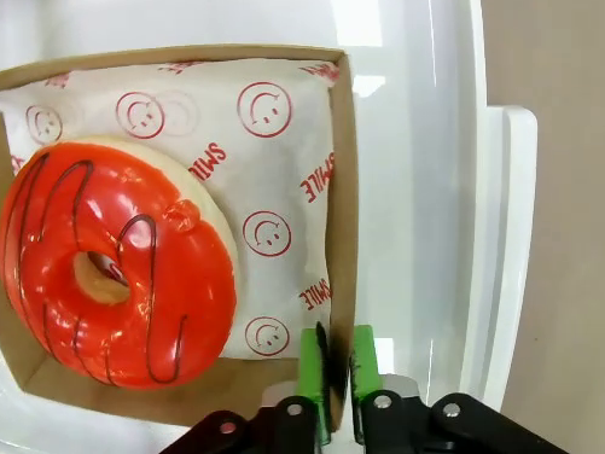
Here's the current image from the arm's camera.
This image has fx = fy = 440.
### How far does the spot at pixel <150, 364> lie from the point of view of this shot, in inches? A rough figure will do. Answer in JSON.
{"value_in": 5}

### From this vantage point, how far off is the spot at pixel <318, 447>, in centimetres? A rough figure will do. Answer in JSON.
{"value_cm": 9}

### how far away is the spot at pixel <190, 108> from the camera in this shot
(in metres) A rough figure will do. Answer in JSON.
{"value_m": 0.14}

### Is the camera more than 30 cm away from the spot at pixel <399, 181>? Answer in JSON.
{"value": false}

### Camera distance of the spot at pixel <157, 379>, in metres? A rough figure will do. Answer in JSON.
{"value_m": 0.14}

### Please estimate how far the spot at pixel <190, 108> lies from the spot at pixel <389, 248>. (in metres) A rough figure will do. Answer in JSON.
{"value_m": 0.08}

